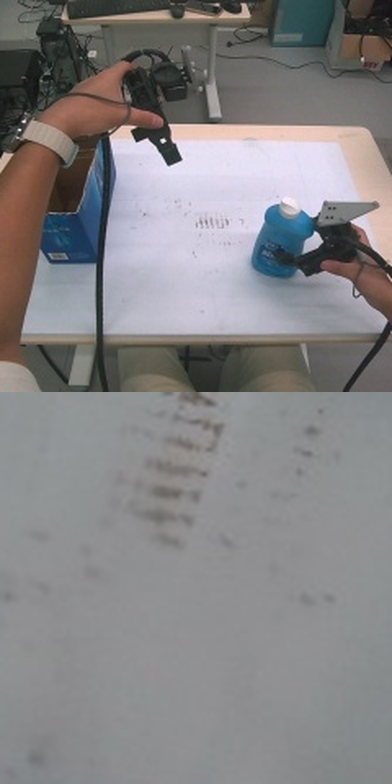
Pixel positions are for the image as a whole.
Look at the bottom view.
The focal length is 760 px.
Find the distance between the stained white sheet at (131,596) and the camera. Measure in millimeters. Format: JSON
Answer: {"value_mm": 352}
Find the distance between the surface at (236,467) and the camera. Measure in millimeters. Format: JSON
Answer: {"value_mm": 355}
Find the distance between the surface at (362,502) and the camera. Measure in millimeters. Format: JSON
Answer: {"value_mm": 357}
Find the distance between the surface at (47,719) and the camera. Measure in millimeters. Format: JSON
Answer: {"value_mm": 349}
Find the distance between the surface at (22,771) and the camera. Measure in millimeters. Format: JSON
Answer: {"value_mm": 348}
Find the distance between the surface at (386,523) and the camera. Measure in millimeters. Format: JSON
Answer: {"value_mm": 357}
